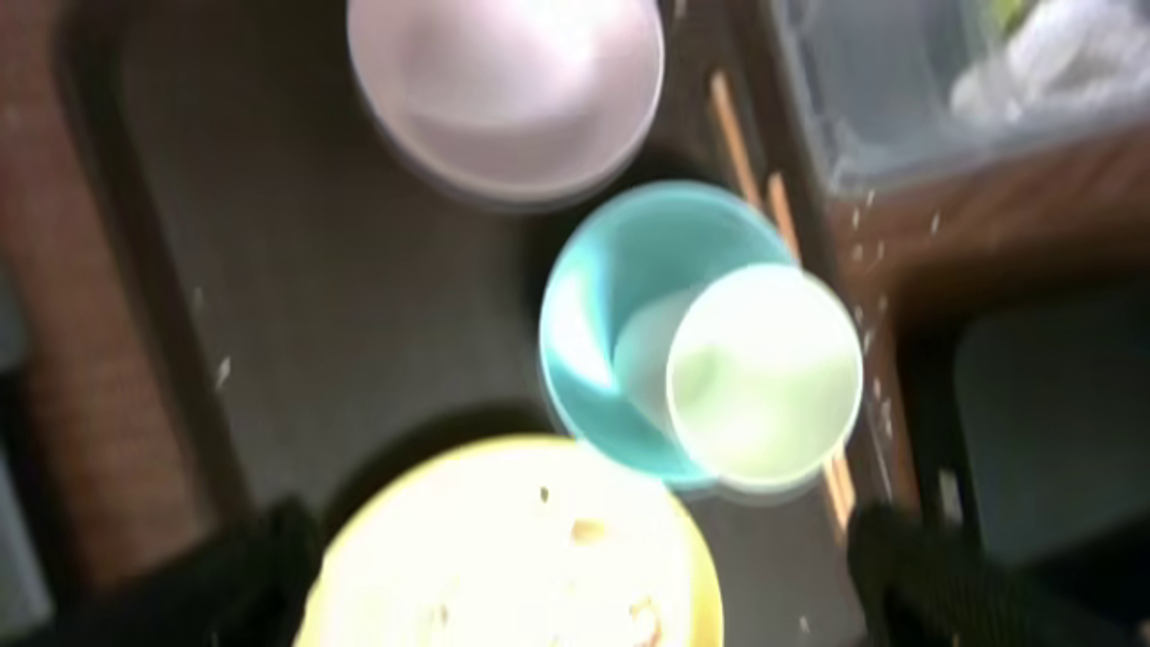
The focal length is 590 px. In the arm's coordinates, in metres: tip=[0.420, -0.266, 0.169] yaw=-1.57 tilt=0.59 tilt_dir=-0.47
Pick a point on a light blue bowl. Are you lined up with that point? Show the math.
Light blue bowl: pixel (676, 232)
Going straight down, the gripper lands at: (466, 423)
Offset right in the picture: about 0.082 m
Offset up in the picture: about 0.082 m
Picture right, in the arm's axes = (cos(yaw), sin(yaw)) = (cos(-1.57), sin(-1.57)) = (0.001, -1.000)
Picture up, in the arm's axes = (-sin(yaw), cos(yaw)) = (1.000, 0.001)
Move = offset right * picture right + offset up * picture up = 0.082 * (0.001, -1.000) + 0.082 * (1.000, 0.001) = (0.082, -0.082) m
Goal = tip + move = (0.420, -0.266) + (0.082, -0.082) = (0.502, -0.348) m
Length of the move = sqrt(0.082^2 + (-0.082)^2) = 0.116 m
Lined up (within 0.02 m)? 0.116 >= 0.02, so no
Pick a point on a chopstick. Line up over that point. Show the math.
Chopstick: pixel (748, 186)
Going straight down, the gripper lands at: (466, 423)
Offset right in the picture: about 0.135 m
Offset up in the picture: about 0.115 m
Picture right, in the arm's axes = (cos(yaw), sin(yaw)) = (cos(-1.57), sin(-1.57)) = (0.001, -1.000)
Picture up, in the arm's axes = (-sin(yaw), cos(yaw)) = (1.000, 0.001)
Move = offset right * picture right + offset up * picture up = 0.135 * (0.001, -1.000) + 0.115 * (1.000, 0.001) = (0.115, -0.135) m
Goal = tip + move = (0.420, -0.266) + (0.115, -0.135) = (0.535, -0.401) m
Length of the move = sqrt(0.115^2 + (-0.135)^2) = 0.177 m
Lined up before the move (within 0.02 m)? 0.177 >= 0.02, so no
